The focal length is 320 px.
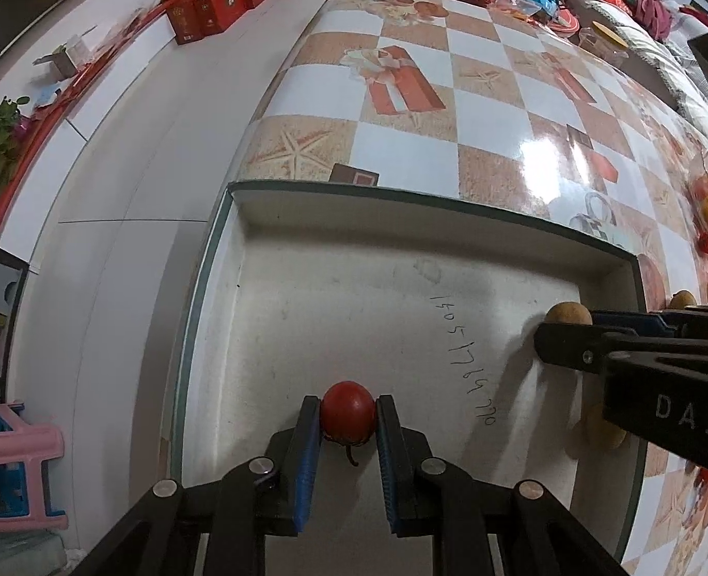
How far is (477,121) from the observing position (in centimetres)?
19.0

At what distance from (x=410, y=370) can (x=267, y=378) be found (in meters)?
0.061

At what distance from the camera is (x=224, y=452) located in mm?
117

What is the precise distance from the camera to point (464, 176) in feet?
0.567

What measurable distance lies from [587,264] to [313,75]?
0.218 m

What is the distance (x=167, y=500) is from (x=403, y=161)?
7.33 inches

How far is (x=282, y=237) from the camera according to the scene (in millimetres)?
149

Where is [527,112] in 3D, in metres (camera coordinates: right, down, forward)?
(0.137, -0.144, 0.199)

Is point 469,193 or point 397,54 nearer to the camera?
point 469,193

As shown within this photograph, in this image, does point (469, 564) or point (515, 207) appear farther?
point (515, 207)

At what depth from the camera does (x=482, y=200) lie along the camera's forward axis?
0.551ft

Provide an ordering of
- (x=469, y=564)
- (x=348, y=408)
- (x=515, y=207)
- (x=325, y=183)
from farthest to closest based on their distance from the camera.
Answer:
(x=515, y=207), (x=325, y=183), (x=348, y=408), (x=469, y=564)

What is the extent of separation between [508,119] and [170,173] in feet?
3.304

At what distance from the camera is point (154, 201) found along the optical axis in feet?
2.745

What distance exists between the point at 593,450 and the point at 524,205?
147 mm

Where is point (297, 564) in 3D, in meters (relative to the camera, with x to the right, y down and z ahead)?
(-0.025, 0.122, 0.100)

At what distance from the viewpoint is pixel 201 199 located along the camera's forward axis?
83.1 cm

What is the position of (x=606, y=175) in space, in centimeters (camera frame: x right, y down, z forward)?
(19.8, -9.6, 18.3)

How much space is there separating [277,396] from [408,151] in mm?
151

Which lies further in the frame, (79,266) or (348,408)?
(79,266)

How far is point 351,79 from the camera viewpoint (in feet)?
0.642

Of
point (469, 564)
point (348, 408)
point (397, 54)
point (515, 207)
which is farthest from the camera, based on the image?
point (397, 54)

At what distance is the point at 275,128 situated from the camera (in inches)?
6.94
